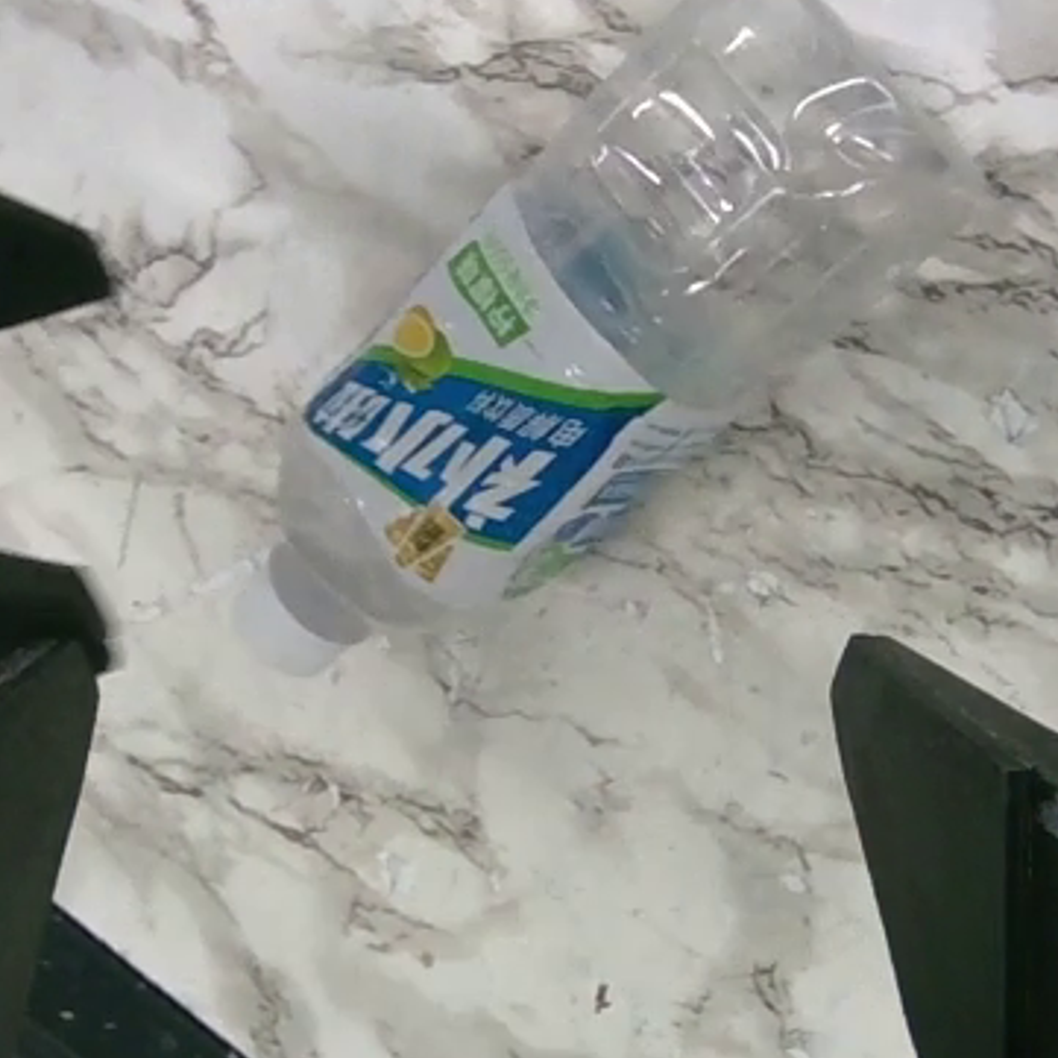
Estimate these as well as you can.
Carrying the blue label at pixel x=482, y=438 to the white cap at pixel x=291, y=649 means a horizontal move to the left in the frame.
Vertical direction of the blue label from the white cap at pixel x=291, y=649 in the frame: up
